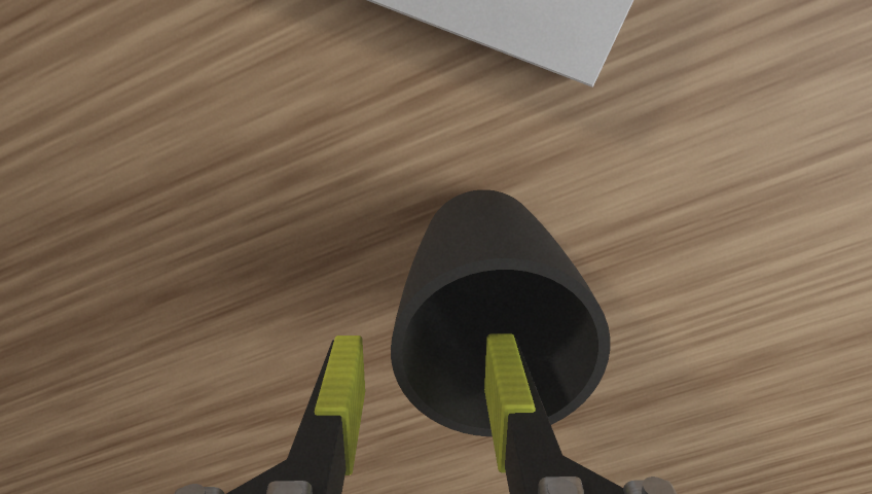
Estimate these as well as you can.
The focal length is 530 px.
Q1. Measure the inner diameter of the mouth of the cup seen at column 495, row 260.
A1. 4.4 cm

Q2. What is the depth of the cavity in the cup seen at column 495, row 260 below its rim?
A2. 5.3 cm

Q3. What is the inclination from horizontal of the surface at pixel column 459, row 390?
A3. 86 degrees

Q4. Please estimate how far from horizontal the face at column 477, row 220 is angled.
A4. 84 degrees

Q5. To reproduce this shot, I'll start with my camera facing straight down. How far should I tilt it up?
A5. 26 degrees

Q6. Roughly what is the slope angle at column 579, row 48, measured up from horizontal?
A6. 0 degrees

